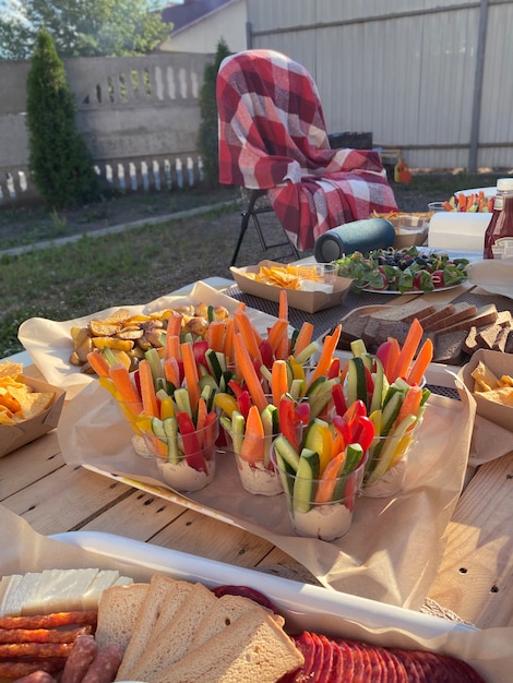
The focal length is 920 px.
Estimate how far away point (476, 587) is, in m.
0.975
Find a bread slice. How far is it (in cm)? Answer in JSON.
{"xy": [144, 623], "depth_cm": 90.8}
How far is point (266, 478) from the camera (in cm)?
106.0
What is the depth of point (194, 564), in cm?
95.0
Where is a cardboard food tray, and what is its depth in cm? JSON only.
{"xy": [291, 294], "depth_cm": 162.0}
